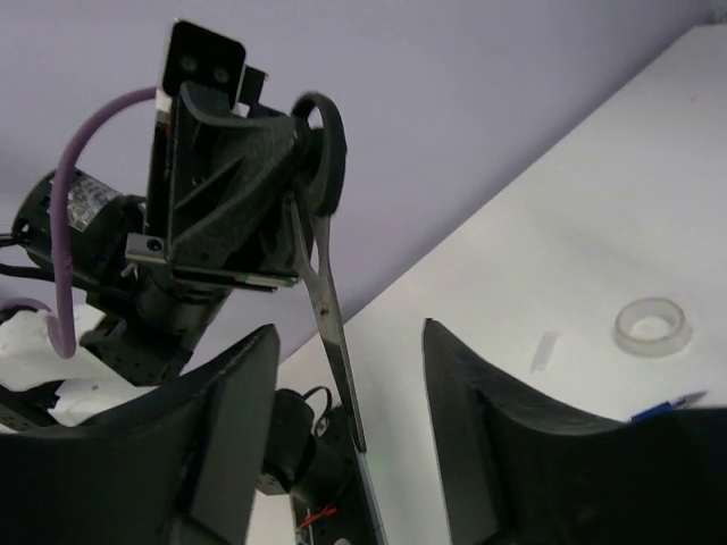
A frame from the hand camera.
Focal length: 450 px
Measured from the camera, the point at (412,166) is 66cm away.
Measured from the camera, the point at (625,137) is 57cm away.
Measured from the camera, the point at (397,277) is 73cm away.
